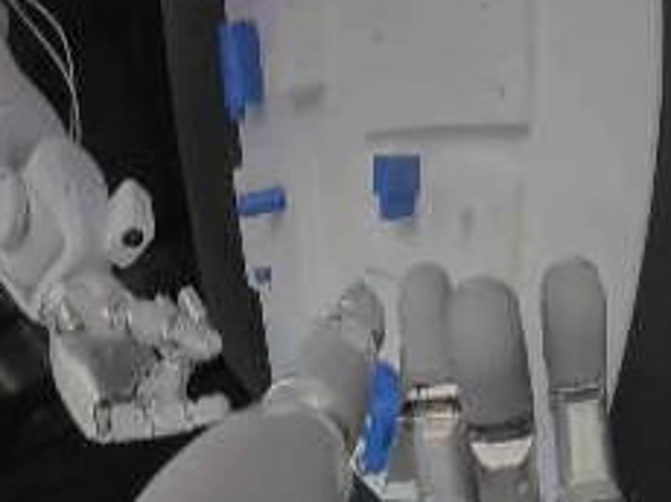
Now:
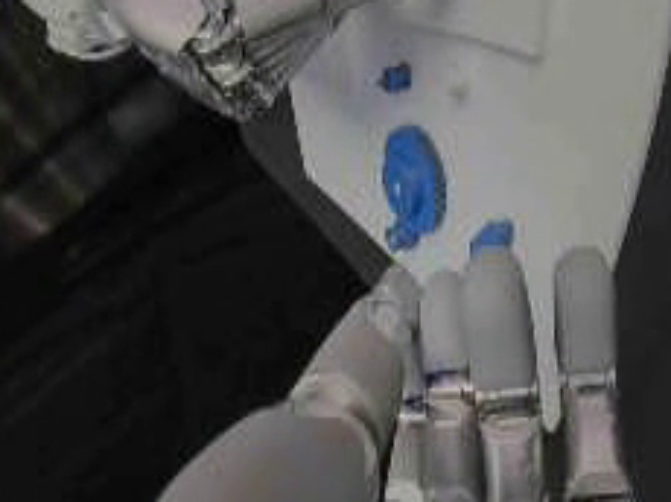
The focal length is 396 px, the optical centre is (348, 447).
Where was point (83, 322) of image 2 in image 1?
[39, 492]
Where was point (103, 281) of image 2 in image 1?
[63, 454]
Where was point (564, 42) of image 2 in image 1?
[531, 304]
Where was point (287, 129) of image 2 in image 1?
[255, 343]
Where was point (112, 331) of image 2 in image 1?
out of view
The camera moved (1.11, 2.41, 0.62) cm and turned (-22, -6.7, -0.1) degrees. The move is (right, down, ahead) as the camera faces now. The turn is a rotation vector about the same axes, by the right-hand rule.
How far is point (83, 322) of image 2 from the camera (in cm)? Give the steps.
In image 1: (39, 492)
Lens distortion: too large to triangulate
Estimated depth ≈ 111.1 cm
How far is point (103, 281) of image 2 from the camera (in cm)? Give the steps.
In image 1: (63, 454)
Lens distortion: too large to triangulate
Estimated depth ≈ 117.3 cm
